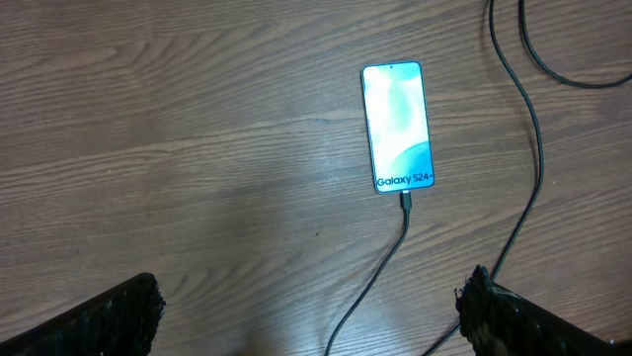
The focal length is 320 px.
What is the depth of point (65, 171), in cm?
37.8
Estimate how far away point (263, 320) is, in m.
0.394
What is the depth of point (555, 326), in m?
0.065
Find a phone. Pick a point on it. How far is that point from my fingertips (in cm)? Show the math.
Where the fingertips would meet: at (313, 292), depth ≈ 9.5 cm
Phone: at (391, 79), depth ≈ 39.6 cm
Ahead = object depth - fingertip depth = 39.6 - 9.5 = 30.1 cm
Right of the fingertips ≈ 9.3 cm
Down from the fingertips ≈ -15.6 cm
Straight-line distance = sqrt(ahead^2 + right^2 + down^2) = sqrt(30.1^2 + 9.3^2 + (-15.6)^2) = 35.2 cm
